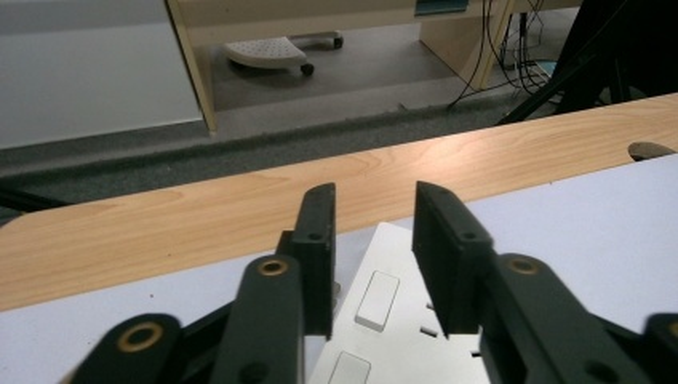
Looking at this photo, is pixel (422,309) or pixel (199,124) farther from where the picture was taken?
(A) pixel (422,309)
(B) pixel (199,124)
(B) pixel (199,124)
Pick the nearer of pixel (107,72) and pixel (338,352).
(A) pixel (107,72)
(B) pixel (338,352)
(B) pixel (338,352)
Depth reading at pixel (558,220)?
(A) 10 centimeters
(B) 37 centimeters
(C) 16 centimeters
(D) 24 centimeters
(D) 24 centimeters
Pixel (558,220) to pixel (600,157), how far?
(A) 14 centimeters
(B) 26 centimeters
(A) 14 centimeters
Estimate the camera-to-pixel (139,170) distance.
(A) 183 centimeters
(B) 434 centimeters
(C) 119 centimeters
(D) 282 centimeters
(C) 119 centimeters
